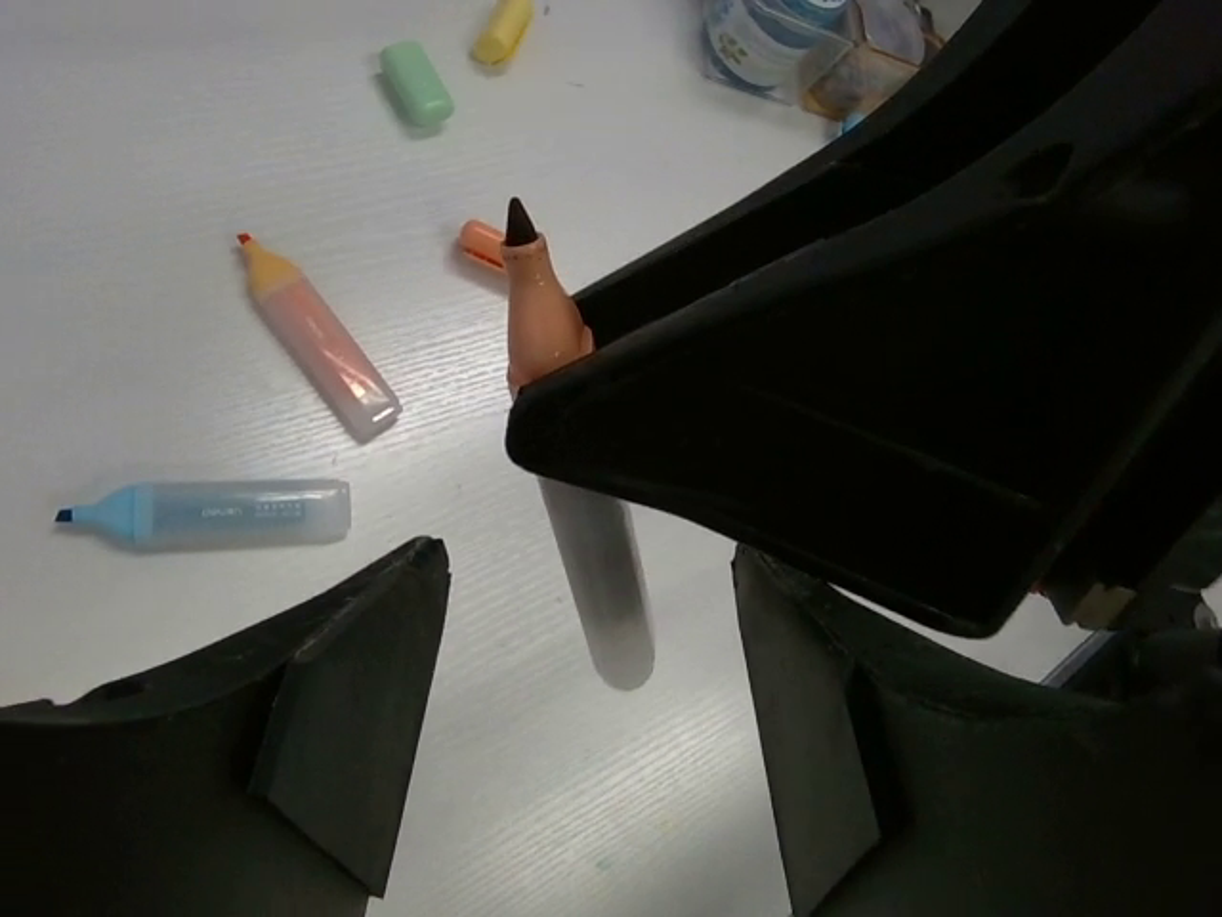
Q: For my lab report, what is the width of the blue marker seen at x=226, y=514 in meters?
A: approx. 0.025m
